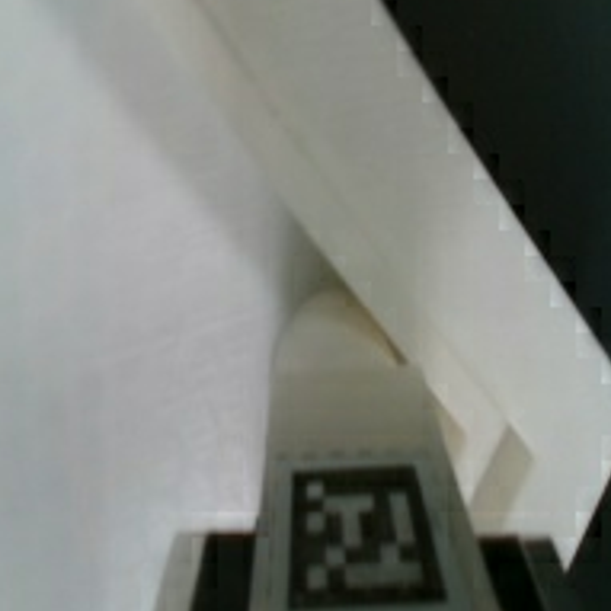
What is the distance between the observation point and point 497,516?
115 mm

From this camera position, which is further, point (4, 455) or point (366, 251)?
point (4, 455)

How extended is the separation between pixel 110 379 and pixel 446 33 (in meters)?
0.095

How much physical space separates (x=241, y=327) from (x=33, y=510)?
5.8 cm

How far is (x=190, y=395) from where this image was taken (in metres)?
0.129

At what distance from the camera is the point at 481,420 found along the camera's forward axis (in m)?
0.110

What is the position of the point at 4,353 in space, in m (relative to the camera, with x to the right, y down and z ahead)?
(-0.070, 0.006, 0.121)

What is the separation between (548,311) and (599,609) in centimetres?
8.8

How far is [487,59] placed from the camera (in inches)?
4.87

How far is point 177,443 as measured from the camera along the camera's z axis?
13.1cm

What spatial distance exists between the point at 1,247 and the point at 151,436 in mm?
41

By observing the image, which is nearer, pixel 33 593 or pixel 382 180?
pixel 382 180

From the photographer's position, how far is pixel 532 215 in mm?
133

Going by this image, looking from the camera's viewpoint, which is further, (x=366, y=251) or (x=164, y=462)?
(x=164, y=462)

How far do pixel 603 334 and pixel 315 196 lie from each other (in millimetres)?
97

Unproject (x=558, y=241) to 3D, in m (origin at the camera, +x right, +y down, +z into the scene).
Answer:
(0.069, -0.010, 0.135)

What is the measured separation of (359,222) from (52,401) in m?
0.080

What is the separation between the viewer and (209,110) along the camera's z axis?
0.117 meters

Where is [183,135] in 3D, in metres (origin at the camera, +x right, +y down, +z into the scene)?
(-0.028, -0.022, 0.117)

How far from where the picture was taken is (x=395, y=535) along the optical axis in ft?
0.219

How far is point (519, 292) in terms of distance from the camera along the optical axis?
0.346 feet
